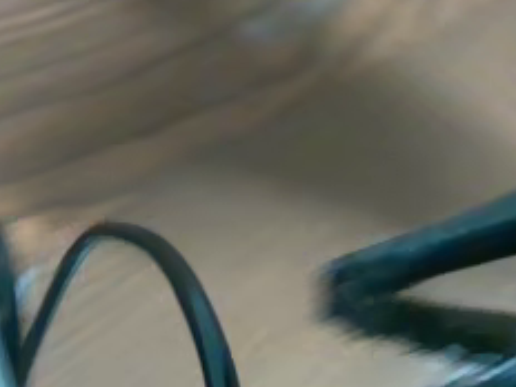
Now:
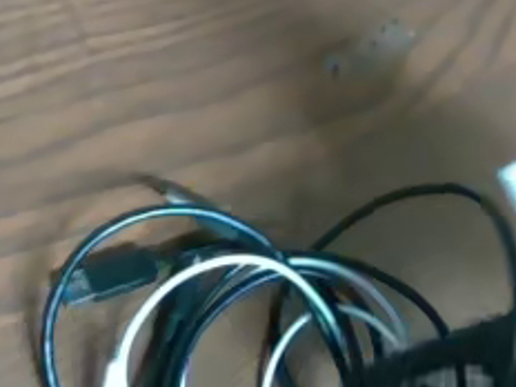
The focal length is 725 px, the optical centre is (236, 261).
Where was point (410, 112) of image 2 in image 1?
[339, 78]
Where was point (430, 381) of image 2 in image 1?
moved
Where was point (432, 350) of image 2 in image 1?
moved
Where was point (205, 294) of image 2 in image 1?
moved
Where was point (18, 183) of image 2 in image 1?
out of view
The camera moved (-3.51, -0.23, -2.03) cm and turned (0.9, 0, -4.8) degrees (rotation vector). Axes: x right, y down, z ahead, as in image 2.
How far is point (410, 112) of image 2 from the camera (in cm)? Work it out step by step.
Same point in image 1: (339, 78)
Lens distortion: small
With the camera's turn undone = (339, 78) rotated by (-0.9, 0, 4.8) degrees = (353, 99)
Shift in x = 353 - 410 = -57 px
Pixels from centre = 353 - 236 = 117 px
Depth = (focal length * move right - pixels from centre * move ahead) / shift = (725 * (-3.51) - 117 * (-2.03)) / (-57) = (-2544.75 - (-237.51)) / (-57) = -2307.24 / (-57) = 40.5 cm
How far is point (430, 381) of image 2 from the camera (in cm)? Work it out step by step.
Same point in image 1: it moved, so can't triangulate
Depth by eye ~ 25.7 cm
